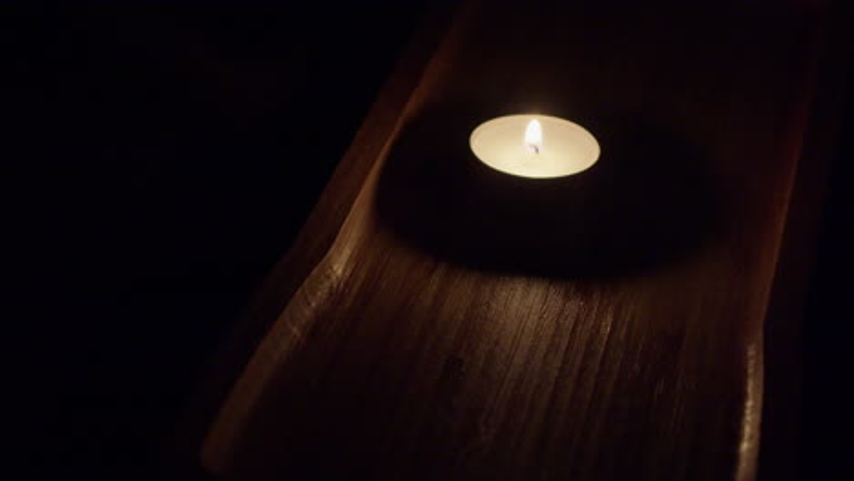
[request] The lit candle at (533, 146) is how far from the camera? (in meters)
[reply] Around 0.326 meters
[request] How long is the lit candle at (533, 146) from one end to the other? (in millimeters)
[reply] Around 38 millimeters
